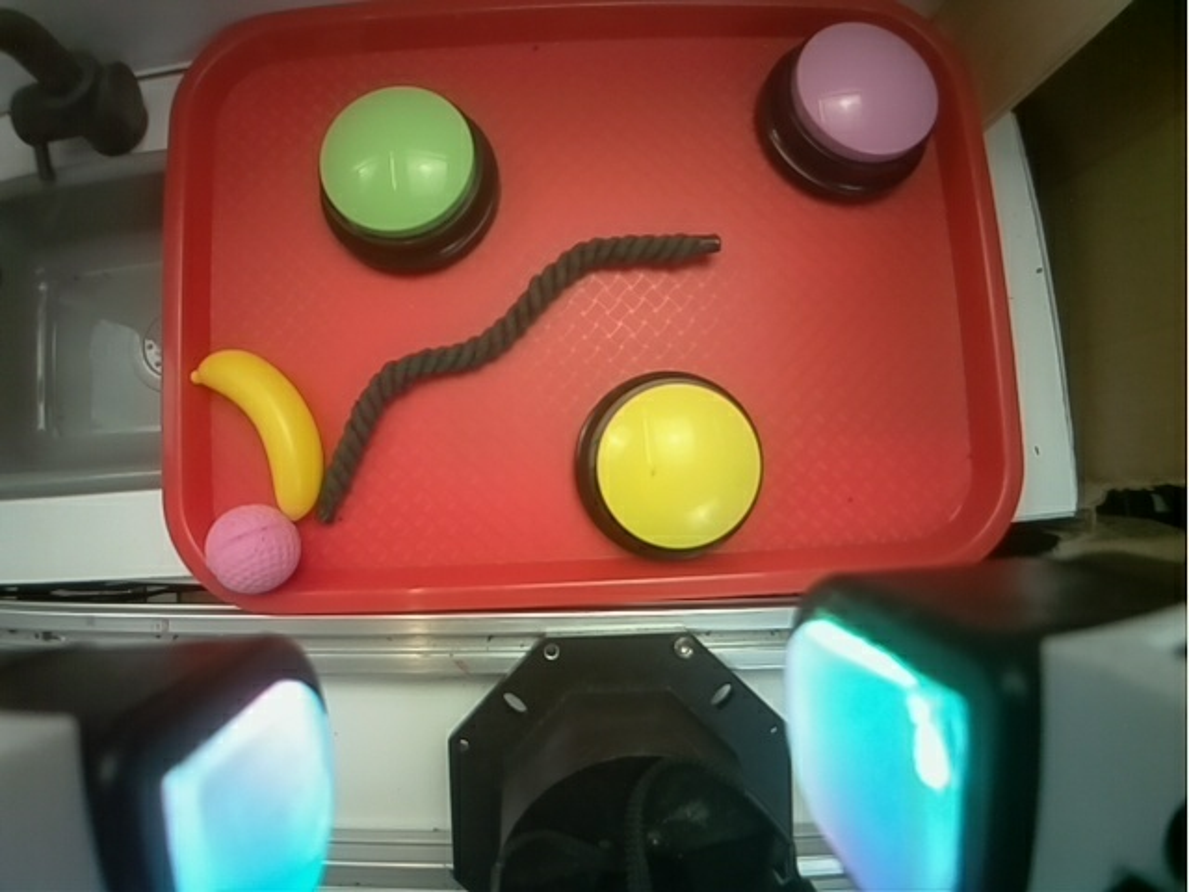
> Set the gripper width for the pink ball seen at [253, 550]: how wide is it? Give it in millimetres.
Around 41 millimetres
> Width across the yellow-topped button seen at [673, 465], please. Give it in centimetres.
Around 7.8 centimetres
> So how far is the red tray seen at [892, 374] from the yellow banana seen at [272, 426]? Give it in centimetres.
Around 29.9 centimetres
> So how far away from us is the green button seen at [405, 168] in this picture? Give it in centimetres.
Around 26.9 centimetres
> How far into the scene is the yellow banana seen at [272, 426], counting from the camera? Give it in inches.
Around 10.7 inches
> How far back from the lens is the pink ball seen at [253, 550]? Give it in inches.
Around 10.4 inches
